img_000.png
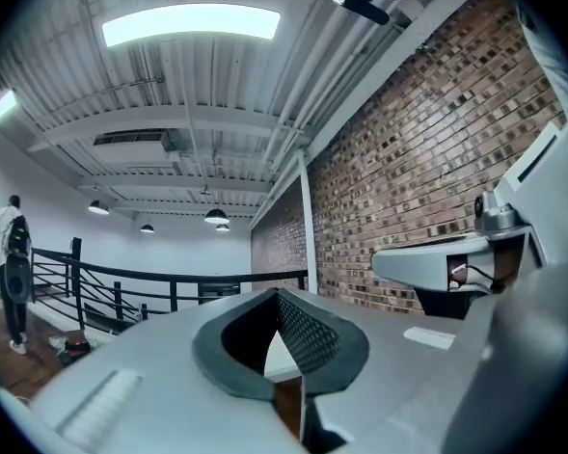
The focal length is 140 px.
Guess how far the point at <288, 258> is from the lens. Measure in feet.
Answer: around 8.3 feet
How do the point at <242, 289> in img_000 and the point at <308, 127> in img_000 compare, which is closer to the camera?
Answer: the point at <308, 127> in img_000
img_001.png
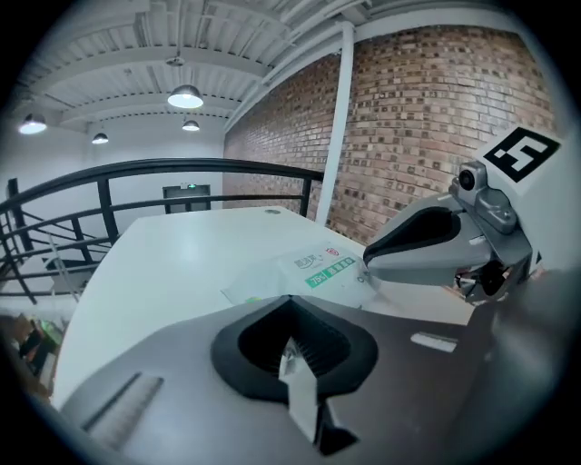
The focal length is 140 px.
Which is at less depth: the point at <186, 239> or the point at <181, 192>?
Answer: the point at <186, 239>
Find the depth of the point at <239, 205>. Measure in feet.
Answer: around 11.4 feet
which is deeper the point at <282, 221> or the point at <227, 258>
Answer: the point at <282, 221>
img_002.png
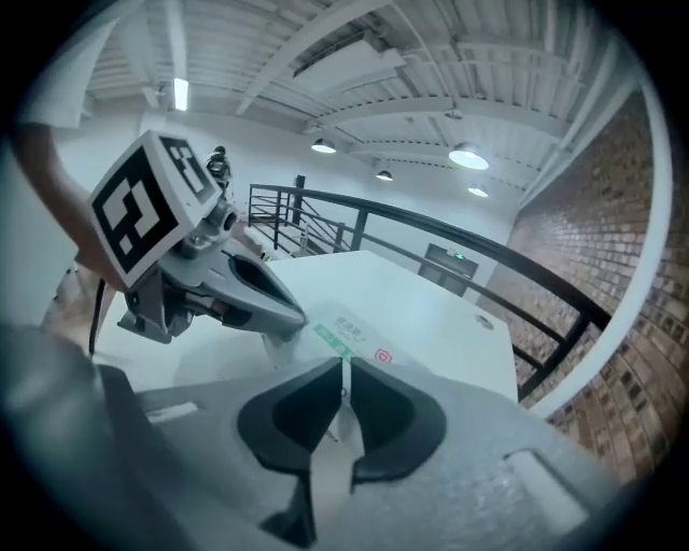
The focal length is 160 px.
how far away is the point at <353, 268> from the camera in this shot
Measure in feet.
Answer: around 1.6 feet
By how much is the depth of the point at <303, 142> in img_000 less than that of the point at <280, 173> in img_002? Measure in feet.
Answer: 7.0 feet
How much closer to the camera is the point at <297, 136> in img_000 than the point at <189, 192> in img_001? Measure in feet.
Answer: 11.0 feet
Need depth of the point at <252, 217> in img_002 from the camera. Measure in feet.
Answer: around 10.1 feet
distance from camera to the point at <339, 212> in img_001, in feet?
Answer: around 3.7 feet
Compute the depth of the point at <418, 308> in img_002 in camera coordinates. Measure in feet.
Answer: around 1.2 feet
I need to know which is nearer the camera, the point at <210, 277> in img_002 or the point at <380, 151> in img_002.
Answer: the point at <210, 277> in img_002
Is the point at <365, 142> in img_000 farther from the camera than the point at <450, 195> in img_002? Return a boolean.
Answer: false
